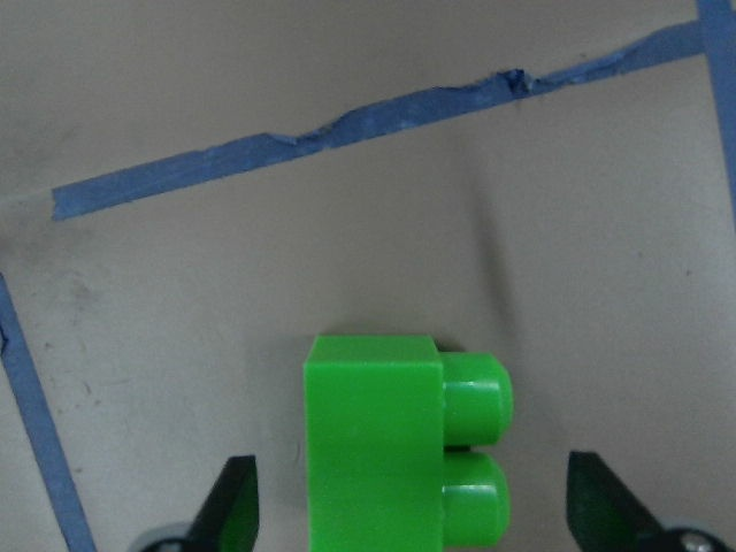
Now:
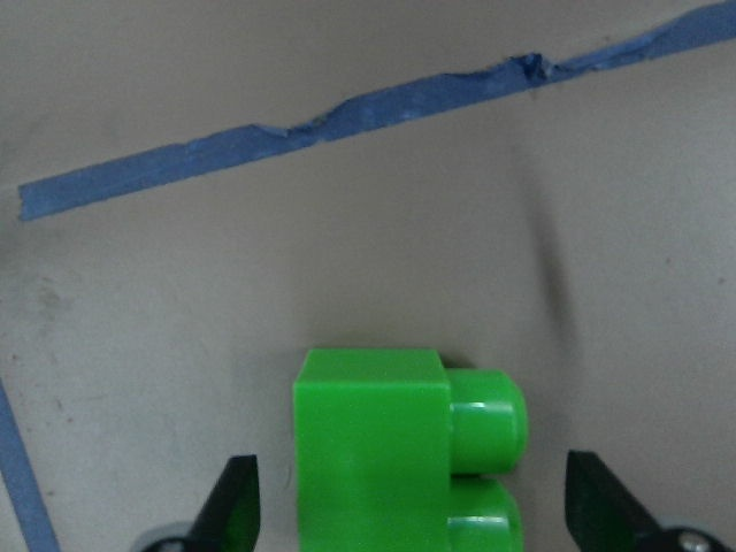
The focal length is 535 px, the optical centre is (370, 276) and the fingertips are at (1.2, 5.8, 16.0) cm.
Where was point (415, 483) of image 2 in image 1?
[413, 454]
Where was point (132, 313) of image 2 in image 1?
[155, 304]
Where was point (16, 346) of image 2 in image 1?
[49, 335]
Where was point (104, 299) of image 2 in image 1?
[129, 291]
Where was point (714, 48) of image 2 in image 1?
[678, 64]
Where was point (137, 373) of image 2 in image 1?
[159, 358]
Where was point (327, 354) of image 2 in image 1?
[332, 340]
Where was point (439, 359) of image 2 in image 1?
[434, 343]
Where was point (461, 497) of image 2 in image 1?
[454, 467]
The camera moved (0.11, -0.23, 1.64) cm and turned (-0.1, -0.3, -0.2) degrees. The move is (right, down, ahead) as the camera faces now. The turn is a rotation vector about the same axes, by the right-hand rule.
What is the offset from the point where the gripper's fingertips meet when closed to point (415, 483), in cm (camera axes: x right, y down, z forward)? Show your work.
Same point in image 1: (413, 454)
Lens distortion: small
With the camera's turn undone = (413, 454) rotated by (0.1, 0.3, 0.2) degrees = (415, 453)
Parallax in y = 453 - 483 = -30 px
Pixels from centre = 453 - 276 = 177 px
Depth = (focal length * move down - pixels from centre * move ahead) / parallax = (535 * (-0.23) - 177 * 1.64) / (-30) = (-123.05 - 290.28) / (-30) = -413.33 / (-30) = 13.8 cm
Right of the camera = (x - centre x) * depth / focal length = (415 - 370) * 13.8 / 535 = 1.2 cm
Down from the camera = (y - centre y) * depth / focal length = (483 - 276) * 13.8 / 535 = 5.3 cm
Offset = (right, down, depth) - fingertips = (1.2, 5.3, 13.8) - (1.2, 5.8, 16.0) = (0.0, -0.5, -2.2) cm
Is that point where the fingertips would close? yes
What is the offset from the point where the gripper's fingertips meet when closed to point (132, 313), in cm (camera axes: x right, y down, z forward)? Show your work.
Same point in image 1: (155, 304)
Lens distortion: small
With the camera's turn undone = (155, 304) rotated by (0.1, 0.3, 0.2) degrees = (158, 302)
Parallax in x = 158 - 132 = 26 px
Pixels from centre = 158 - 370 = -212 px
Depth = (focal length * move right - pixels from centre * move ahead) / parallax = (535 * 0.11 - (-212) * 1.64) / 26 = (58.85 - (-347.68)) / 26 = 406.53 / 26 = 15.6 cm
Right of the camera = (x - centre x) * depth / focal length = (132 - 370) * 15.6 / 535 = -6.9 cm
Down from the camera = (y - centre y) * depth / focal length = (313 - 276) * 15.6 / 535 = 1.1 cm
Offset = (right, down, depth) - fingertips = (-6.9, 1.1, 15.6) - (1.2, 5.8, 16.0) = (-8.1, -4.7, -0.4) cm
Is that point where the fingertips would close? no
